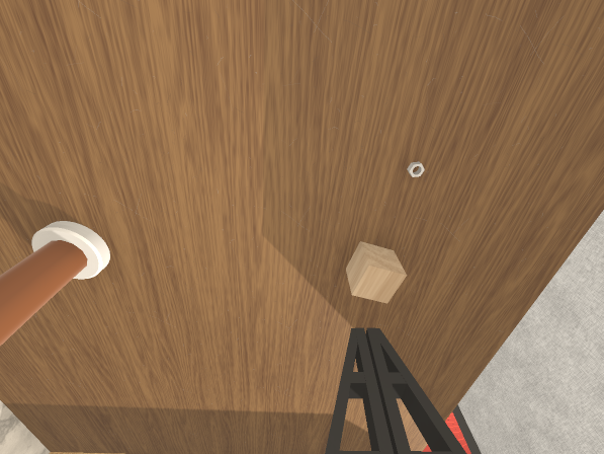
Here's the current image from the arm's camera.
Q: Distance from camera to the surface at (380, 282) minus distance to the surface at (127, 71): what is it? I need it in centimeters. Round it. Reply in plain English.
A: Estimated 8 centimeters.
Q: Can you tell how far the block at (374, 273) is from the camera? I need it in centimeters. Round it. Reply in plain English.
A: Somewhere near 33 centimeters.
Q: Give me the range from the camera to the nut at (418, 171). I need it in centimeters. Round it. Reply in plain English.
A: It's about 31 centimeters away.
Q: Say which is nearer to the lens: the surface at (170, 32) or the surface at (241, 226). Reply in plain English.
A: The closer one is the surface at (170, 32).
